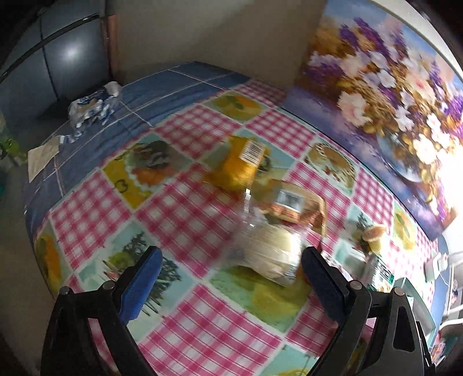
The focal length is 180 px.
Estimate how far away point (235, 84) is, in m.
0.423
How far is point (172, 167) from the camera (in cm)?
25.2
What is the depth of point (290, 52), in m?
0.349
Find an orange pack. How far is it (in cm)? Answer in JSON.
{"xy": [243, 165], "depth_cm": 21.7}
